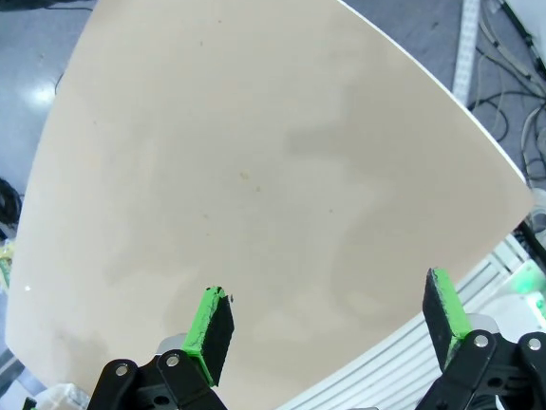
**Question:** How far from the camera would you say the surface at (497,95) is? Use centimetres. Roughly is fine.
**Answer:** ~91 cm

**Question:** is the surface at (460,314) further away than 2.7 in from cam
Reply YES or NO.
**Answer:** YES

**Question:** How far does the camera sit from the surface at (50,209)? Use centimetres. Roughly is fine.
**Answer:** ~50 cm

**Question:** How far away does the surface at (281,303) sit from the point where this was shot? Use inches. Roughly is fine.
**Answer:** ~17 in

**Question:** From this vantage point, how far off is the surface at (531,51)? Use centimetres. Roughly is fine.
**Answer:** ~83 cm

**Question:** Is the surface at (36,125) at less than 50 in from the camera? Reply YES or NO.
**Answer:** NO

